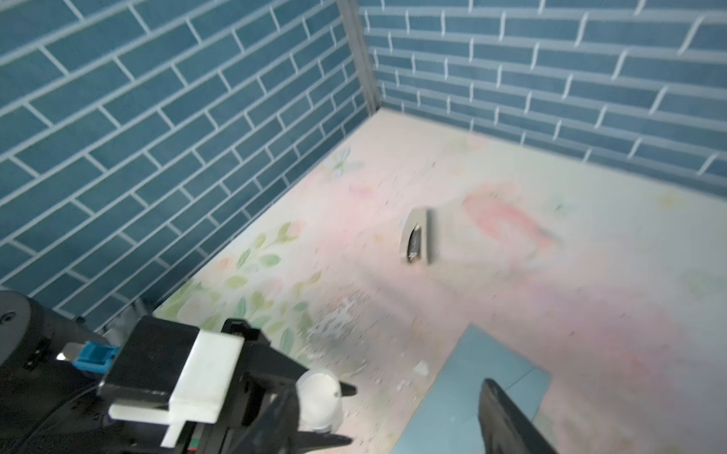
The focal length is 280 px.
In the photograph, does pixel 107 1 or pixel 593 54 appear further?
pixel 107 1

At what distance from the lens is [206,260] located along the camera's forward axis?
27.62 inches

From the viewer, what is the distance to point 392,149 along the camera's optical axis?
2.287 ft

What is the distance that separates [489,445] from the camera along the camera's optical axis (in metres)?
0.080

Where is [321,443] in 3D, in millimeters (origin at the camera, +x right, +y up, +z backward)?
(-27, -135, -189)

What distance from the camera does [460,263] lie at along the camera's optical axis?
458 mm

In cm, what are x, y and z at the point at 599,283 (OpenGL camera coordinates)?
(33.5, -7.4, -37.5)

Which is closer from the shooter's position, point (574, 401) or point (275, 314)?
point (574, 401)

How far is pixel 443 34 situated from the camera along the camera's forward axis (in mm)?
578

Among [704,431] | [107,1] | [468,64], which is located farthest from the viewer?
[468,64]

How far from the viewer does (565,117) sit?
504 mm

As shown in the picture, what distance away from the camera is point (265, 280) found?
56.0cm

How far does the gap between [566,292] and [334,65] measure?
27.28 inches

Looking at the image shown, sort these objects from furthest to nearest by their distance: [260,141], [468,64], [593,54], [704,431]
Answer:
[260,141]
[468,64]
[593,54]
[704,431]

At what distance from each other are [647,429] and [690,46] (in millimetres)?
443

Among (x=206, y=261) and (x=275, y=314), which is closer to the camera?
(x=275, y=314)

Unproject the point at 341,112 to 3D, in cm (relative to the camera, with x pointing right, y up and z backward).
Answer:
(-5.6, 29.9, -80.8)

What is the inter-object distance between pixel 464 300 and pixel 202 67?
606 millimetres

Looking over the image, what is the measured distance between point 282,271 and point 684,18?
0.684 meters

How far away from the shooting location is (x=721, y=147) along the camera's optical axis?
0.371 metres

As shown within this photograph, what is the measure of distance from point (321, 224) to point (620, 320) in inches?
20.10

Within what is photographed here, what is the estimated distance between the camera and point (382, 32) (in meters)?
0.690

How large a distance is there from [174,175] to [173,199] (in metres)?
0.047
